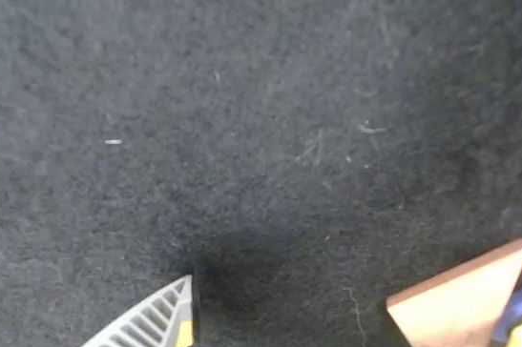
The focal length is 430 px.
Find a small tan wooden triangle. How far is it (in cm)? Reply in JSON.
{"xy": [456, 324], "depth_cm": 11.7}
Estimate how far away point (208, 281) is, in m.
0.116
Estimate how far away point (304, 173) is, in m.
0.098
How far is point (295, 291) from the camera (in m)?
0.117
